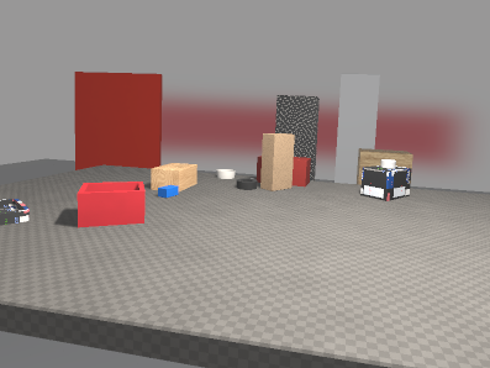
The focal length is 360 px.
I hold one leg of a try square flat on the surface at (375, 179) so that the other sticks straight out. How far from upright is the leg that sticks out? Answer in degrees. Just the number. 90
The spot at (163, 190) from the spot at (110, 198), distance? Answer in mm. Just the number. 198
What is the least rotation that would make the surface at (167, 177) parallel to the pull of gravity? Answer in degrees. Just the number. 1
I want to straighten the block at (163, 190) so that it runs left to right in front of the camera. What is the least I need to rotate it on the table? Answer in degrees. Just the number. 61
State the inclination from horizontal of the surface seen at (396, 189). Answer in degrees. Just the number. 90
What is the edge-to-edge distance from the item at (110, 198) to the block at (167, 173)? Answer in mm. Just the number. 160
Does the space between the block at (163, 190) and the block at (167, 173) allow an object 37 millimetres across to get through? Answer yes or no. No
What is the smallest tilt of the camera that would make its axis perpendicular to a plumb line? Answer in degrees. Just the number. 11
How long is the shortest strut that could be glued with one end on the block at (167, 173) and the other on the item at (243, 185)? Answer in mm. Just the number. 105
